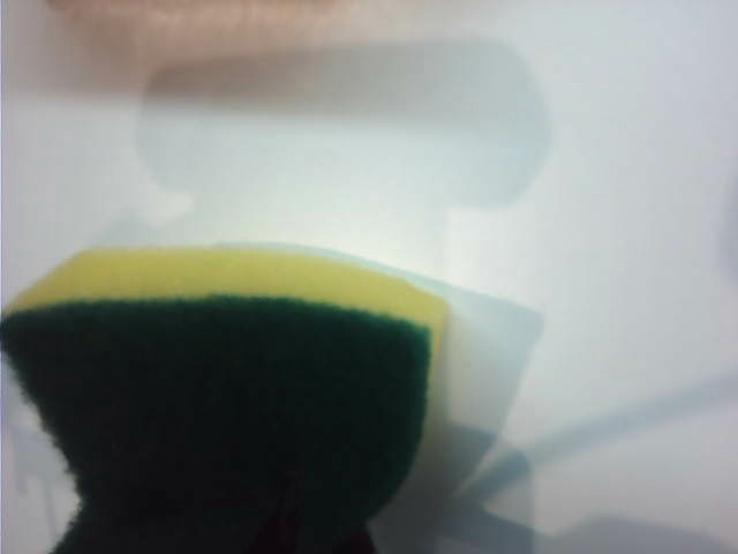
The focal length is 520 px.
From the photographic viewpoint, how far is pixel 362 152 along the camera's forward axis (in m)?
0.094

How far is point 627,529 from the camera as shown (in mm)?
80

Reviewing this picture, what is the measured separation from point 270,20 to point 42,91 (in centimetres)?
6.9

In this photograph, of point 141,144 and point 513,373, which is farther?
point 141,144

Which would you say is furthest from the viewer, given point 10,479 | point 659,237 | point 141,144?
point 10,479

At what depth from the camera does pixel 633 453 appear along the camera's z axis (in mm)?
79

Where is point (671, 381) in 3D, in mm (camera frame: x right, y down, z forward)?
(43, 15, 76)

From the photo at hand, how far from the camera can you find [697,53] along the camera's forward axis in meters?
0.072

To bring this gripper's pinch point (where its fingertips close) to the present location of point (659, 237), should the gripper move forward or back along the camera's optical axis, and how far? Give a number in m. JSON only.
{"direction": "back", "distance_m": 0.021}

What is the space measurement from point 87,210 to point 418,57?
87mm

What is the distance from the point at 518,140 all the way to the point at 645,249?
25mm

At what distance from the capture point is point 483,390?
0.287ft

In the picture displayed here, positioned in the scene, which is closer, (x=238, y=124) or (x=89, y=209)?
(x=238, y=124)

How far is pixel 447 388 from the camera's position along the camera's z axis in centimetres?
9.0

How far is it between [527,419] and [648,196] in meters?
0.039

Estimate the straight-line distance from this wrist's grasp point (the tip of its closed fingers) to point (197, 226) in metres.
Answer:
0.058

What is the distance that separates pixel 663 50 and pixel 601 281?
1.31 inches

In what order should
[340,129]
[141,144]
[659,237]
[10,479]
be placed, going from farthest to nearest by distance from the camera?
[10,479] → [141,144] → [340,129] → [659,237]

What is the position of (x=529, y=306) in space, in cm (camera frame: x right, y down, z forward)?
(2.4, 0.5, 8.3)

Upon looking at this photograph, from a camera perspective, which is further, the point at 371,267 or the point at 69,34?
the point at 69,34

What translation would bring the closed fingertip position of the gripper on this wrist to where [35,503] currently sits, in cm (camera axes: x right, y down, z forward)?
(-8.4, 2.5, 4.7)

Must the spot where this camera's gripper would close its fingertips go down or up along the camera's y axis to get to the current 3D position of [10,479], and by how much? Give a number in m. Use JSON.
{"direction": "down", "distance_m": 0.020}

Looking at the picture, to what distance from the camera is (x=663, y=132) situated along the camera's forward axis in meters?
0.074

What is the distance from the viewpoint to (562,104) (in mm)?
79

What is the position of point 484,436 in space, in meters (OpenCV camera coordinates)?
(0.018, 0.027, 0.088)

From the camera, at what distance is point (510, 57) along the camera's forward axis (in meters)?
0.082
